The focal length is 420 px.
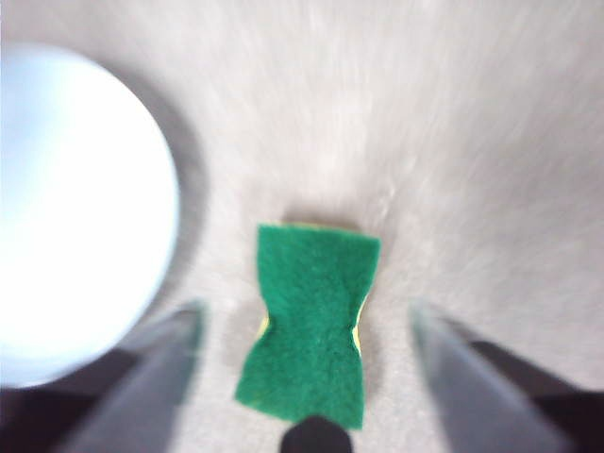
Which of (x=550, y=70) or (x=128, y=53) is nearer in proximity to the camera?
(x=550, y=70)

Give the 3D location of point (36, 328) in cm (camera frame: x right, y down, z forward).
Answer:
(-16.5, 6.3, 25.8)

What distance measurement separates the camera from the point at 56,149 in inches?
10.87

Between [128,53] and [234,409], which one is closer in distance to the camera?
[234,409]

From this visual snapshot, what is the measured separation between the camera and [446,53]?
0.268 m

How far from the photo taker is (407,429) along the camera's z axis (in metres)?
0.239

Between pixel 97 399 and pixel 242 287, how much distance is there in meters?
0.184

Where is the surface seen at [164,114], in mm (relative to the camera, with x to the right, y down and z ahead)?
(-95, -73, 281)

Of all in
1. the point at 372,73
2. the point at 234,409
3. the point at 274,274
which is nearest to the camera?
the point at 274,274

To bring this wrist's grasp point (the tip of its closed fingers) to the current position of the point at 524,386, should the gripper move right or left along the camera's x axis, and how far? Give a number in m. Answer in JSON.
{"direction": "right", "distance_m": 0.042}

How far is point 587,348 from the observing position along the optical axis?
0.236 m

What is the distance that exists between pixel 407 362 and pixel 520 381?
6.58 inches

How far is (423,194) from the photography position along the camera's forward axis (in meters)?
0.257

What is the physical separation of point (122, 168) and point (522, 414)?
258 millimetres

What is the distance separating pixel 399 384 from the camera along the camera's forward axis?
243 mm

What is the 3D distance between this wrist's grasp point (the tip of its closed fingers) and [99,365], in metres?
0.063

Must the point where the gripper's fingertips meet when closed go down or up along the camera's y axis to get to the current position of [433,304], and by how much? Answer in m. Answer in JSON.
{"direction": "down", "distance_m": 0.020}

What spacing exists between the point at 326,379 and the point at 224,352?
0.236 feet

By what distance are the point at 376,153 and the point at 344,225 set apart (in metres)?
0.049

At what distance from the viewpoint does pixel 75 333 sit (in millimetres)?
254

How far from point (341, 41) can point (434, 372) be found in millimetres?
227

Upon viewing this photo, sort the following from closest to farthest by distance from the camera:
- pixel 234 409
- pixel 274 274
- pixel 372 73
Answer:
pixel 274 274 → pixel 234 409 → pixel 372 73

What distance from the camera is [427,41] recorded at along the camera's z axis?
270 millimetres

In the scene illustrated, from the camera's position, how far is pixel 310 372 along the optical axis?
0.215 metres

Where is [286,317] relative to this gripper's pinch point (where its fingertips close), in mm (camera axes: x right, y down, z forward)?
(-12, 23, 91)

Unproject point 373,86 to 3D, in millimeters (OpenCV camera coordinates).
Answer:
(40, -88, 270)
